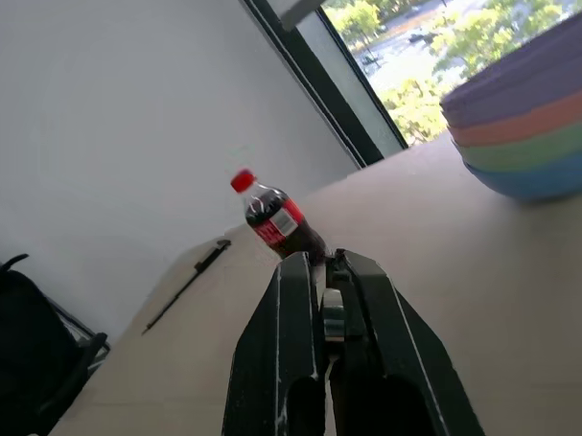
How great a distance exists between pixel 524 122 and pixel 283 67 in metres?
0.730

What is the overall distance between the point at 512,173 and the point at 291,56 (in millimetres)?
700

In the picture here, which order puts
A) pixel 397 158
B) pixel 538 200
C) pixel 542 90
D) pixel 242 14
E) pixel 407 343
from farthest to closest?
pixel 242 14 → pixel 397 158 → pixel 538 200 → pixel 542 90 → pixel 407 343

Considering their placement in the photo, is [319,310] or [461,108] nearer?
[319,310]

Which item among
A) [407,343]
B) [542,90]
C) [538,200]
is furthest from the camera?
[538,200]

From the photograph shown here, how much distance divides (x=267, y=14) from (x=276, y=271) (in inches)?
35.35

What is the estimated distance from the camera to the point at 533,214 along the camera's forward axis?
320 millimetres

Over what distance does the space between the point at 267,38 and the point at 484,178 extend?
70.1cm

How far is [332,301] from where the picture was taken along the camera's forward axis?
7.4cm

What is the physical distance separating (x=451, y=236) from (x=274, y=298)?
13.27 inches

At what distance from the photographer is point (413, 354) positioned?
62 mm

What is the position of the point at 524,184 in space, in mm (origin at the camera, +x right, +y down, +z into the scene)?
(188, -27, 308)

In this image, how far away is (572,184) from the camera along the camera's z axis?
0.952ft

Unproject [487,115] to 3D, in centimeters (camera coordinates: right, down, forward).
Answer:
(14.8, -7.7, 28.7)

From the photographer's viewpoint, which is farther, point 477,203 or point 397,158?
point 397,158

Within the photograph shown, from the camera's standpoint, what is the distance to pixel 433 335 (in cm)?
6.7

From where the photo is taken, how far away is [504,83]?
10.52 inches

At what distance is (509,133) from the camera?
28.3cm

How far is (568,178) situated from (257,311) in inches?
12.09

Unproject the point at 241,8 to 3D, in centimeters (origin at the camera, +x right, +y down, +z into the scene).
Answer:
(-11.5, -48.1, 85.9)

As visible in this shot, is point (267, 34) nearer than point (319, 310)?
No

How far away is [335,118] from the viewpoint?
0.948 meters

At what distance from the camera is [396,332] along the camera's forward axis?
0.215ft
